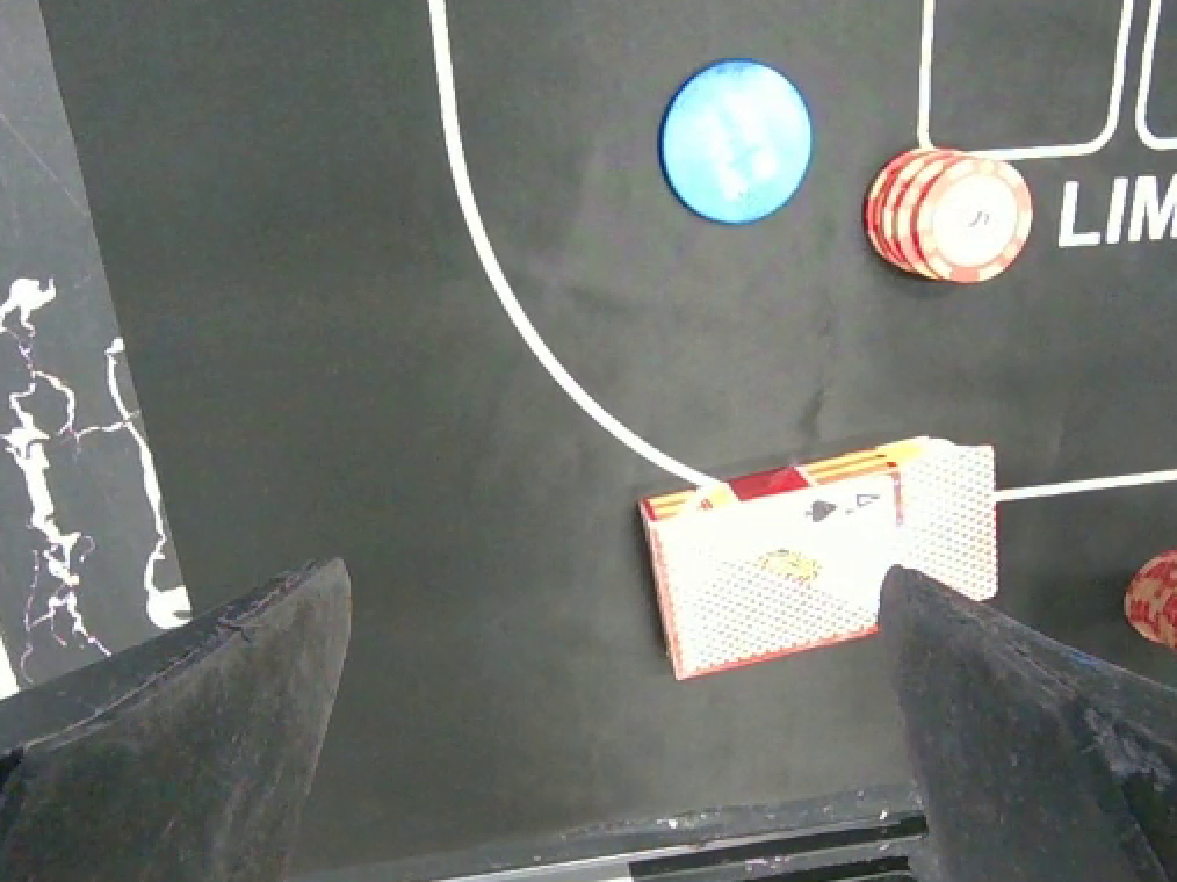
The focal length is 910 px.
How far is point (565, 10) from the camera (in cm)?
27.1
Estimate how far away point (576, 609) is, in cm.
34.2
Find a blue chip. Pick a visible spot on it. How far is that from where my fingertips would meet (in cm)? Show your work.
Where the fingertips would meet: pixel (612, 585), depth ≈ 14.9 cm
Blue chip: pixel (737, 131), depth ≈ 28.6 cm
Ahead = object depth − fingertip depth = 28.6 − 14.9 = 13.7 cm
Right of the fingertips ≈ 3.8 cm
Down from the fingertips ≈ -12.6 cm
Distance = √(ahead² + right² + down²) = √(13.7² + 3.8² + (-12.6)²) = 19.0 cm
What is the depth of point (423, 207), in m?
0.28
